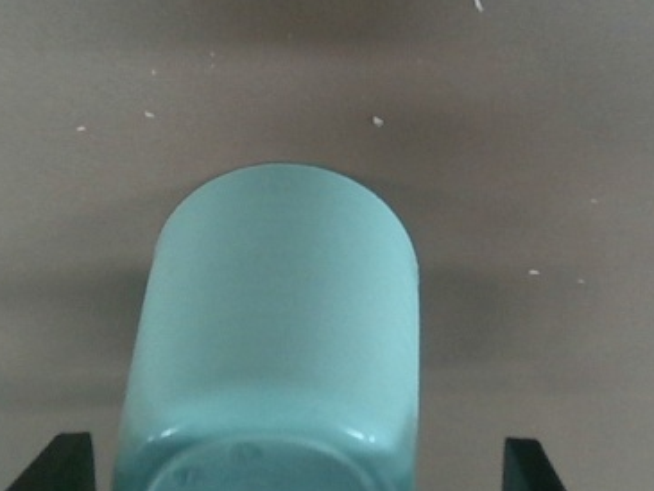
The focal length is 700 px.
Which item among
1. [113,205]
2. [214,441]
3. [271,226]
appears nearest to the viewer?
[214,441]

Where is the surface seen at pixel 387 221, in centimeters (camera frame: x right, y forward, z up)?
(1.7, 18.7, 0.7)

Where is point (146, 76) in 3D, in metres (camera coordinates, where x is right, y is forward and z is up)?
(-0.045, 0.172, 0.042)

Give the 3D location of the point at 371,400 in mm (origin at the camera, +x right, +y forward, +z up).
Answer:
(8, 131, -29)

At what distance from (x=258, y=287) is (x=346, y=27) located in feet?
0.223

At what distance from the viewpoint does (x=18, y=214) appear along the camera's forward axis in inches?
7.50

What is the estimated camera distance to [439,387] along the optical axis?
0.723 ft

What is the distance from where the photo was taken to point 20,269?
0.199 metres

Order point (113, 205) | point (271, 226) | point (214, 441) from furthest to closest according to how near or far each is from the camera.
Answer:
point (113, 205) → point (271, 226) → point (214, 441)

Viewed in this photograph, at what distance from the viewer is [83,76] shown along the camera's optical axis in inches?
6.78

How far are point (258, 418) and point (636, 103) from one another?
12.8 centimetres

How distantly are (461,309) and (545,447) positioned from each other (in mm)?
65

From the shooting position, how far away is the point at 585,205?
0.623ft

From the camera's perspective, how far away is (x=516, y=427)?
0.750 ft

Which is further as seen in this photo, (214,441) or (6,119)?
(6,119)

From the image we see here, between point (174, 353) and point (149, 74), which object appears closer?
point (174, 353)

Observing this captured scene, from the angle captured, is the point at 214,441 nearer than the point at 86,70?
Yes

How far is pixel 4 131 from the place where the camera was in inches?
7.05

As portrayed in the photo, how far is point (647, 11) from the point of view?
16.5cm

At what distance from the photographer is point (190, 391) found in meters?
0.123

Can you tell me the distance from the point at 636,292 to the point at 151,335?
0.141 meters

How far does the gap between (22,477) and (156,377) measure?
3.2 cm

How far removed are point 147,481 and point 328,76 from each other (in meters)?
0.102
